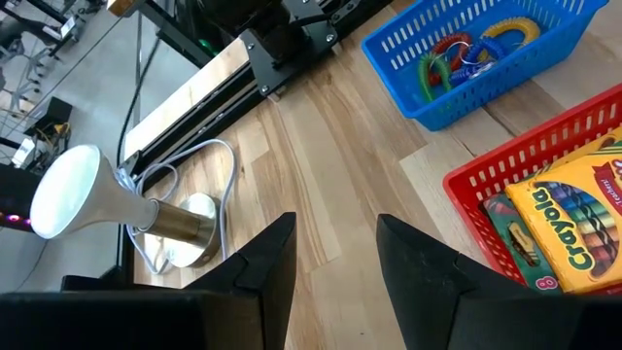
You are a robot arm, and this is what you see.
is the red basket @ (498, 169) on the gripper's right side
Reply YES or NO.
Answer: YES
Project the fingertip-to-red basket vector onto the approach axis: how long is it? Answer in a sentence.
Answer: Moving straight along its axis, the tool tip reaches the level of the red basket after 11.2 centimetres.
